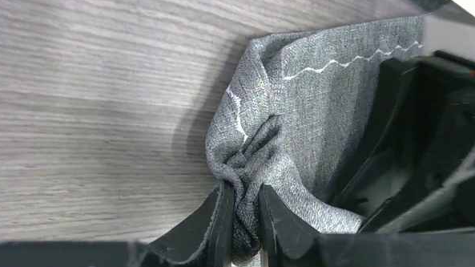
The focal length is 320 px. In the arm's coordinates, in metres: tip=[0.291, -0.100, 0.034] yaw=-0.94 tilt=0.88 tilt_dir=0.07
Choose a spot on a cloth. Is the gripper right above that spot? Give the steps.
Cloth: pixel (289, 122)
Spot straight below the gripper: (245, 191)
Offset right in the picture ~ 0.041 m
Offset up in the picture ~ 0.029 m
Picture right, in the arm's axes = (cos(yaw), sin(yaw)) = (cos(-0.94), sin(-0.94)) = (0.590, -0.808)
Picture up, in the arm's axes = (-sin(yaw), cos(yaw)) = (0.808, 0.590)
Move = offset right * picture right + offset up * picture up = 0.041 * (0.590, -0.808) + 0.029 * (0.808, 0.590) = (0.048, -0.016) m
Target = tip + move = (0.291, -0.100) + (0.048, -0.016) = (0.339, -0.116) m
Distance to move = sqrt(0.048**2 + (-0.016)**2) = 0.051 m
Lined up (within 0.02 m)? 0.051 >= 0.02, so no
